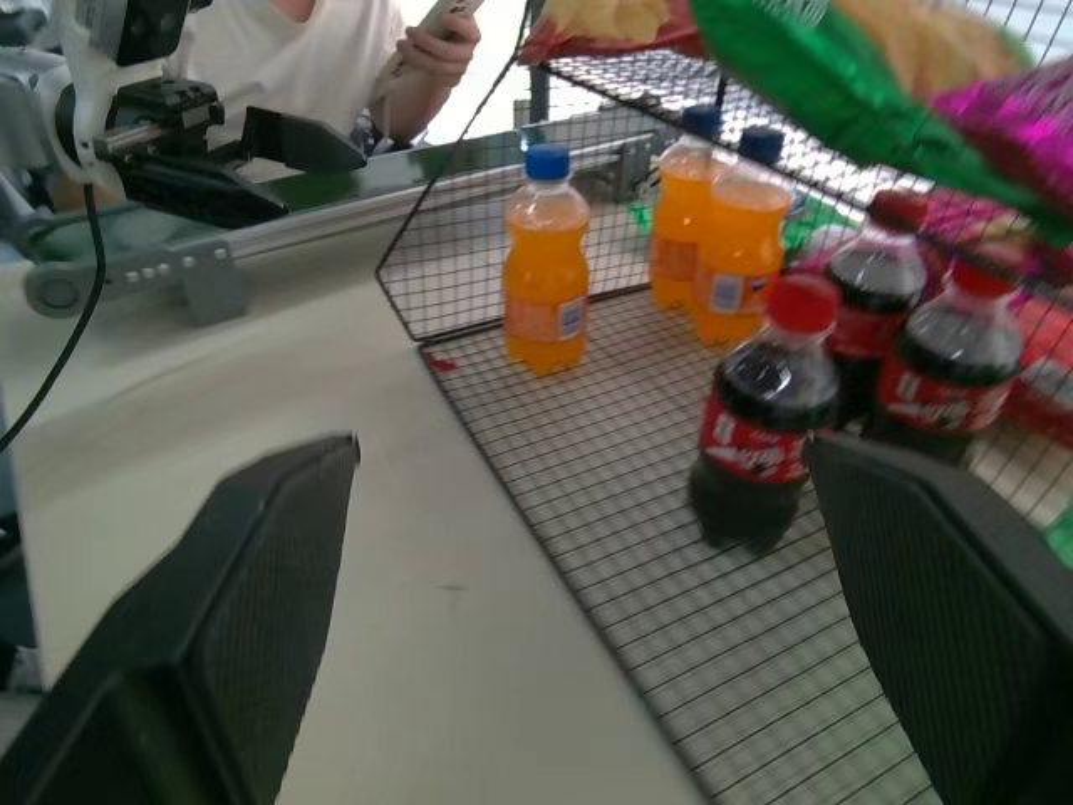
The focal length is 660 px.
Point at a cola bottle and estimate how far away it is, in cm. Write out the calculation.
Position in the image: (773, 394)
Edges: (710, 396), (831, 424)
Size in the image = sqrt((831 - 710)^2 + (424 - 396)^2) = 124 px
Real size ≈ 5.9 cm
Depth = focal length * real size / size in the image = 660 * 5.9 / 124 = 31.4 cm
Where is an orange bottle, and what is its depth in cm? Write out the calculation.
Position in the image: (545, 272)
Edges: (544, 374), (548, 145)
Size in the image = sqrt((548 - 544)^2 + (374 - 145)^2) = 229 px
Real size ≈ 16.4 cm
Depth = focal length * real size / size in the image = 660 * 16.4 / 229 = 47.3 cm
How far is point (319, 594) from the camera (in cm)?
8.4
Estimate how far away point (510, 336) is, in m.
0.501
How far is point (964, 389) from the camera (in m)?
0.348
